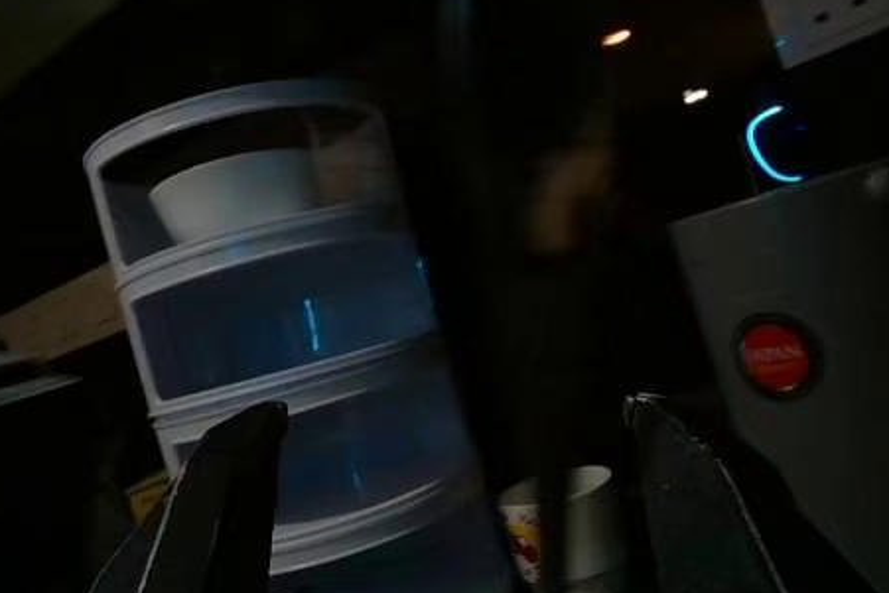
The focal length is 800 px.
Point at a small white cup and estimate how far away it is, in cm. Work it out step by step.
Position in the image: (251, 190)
Opposite edges: (226, 159), (244, 227)
Size in the image = sqrt((244 - 226)^2 + (227 - 159)^2) = 70 px
True size ≈ 5.3 cm
Depth = focal length * true size / size in the image = 800 * 5.3 / 70 = 60.6 cm
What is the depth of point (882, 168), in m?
0.399
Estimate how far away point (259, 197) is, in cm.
58.7
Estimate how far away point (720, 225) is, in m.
0.433
